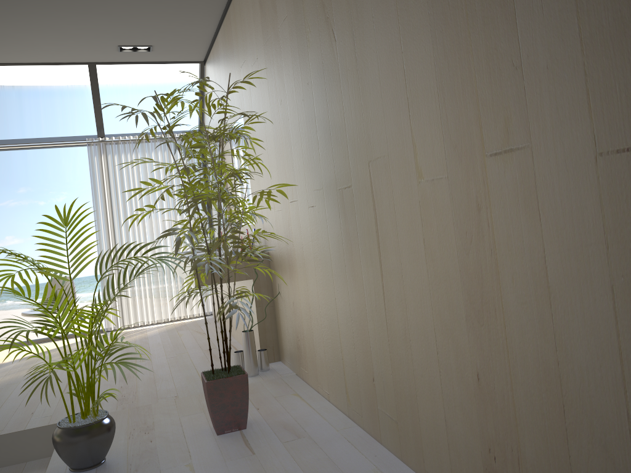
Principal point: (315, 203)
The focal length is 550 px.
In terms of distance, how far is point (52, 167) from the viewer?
15197 millimetres

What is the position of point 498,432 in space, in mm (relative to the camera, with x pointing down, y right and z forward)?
(633, 508, 1511)

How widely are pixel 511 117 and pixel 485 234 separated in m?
0.33

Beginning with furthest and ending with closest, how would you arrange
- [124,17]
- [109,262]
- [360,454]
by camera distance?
[109,262] > [124,17] > [360,454]

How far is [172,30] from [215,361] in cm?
284

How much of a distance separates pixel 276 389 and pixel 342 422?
726 millimetres

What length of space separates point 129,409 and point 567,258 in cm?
274

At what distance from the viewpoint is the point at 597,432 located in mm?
1177

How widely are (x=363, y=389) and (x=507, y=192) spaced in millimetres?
1378

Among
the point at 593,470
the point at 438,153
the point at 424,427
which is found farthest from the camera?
the point at 424,427

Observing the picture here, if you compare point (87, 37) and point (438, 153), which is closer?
point (438, 153)

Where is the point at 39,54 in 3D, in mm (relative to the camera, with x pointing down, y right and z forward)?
(-1373, -2535, 5015)

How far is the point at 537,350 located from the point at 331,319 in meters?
1.49

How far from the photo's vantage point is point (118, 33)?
15.5ft

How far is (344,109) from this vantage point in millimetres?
2321

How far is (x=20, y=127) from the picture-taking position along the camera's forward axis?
1495cm

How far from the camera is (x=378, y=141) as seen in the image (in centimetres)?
205

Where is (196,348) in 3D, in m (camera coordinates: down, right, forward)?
(1.22, -1.00, 4.59)

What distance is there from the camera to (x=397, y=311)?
6.68ft

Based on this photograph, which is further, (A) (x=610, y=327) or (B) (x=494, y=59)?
(B) (x=494, y=59)

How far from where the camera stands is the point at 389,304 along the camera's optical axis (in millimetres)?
2089

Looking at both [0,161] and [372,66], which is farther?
[0,161]

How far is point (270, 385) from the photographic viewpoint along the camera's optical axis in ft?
10.8
